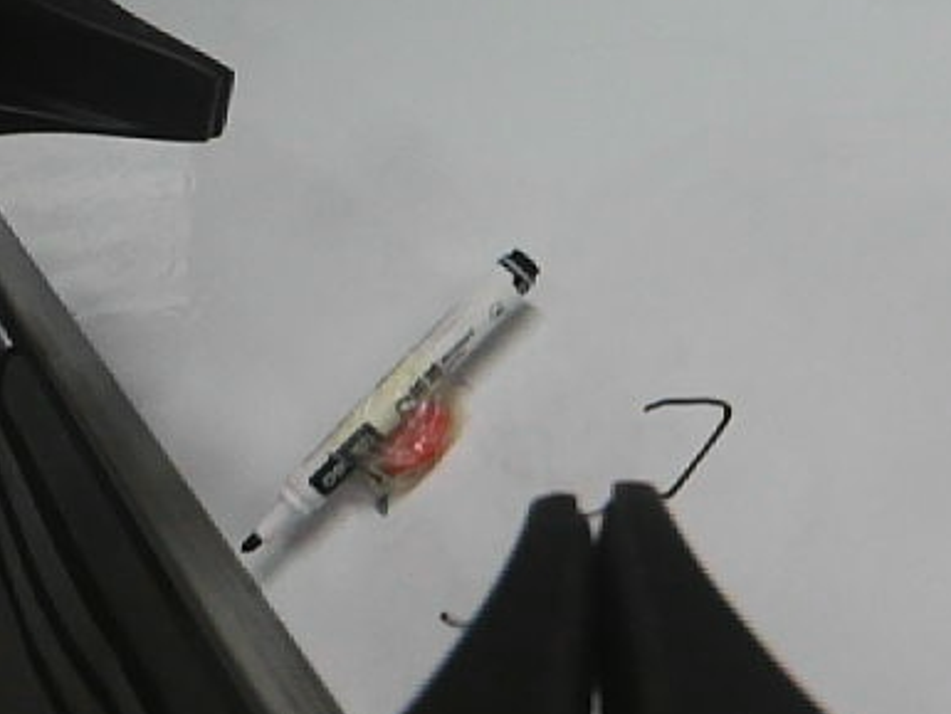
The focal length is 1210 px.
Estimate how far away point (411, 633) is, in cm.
37.7
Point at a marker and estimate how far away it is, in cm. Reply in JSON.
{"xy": [473, 319], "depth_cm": 41.7}
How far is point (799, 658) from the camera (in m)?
0.320
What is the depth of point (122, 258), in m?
0.586
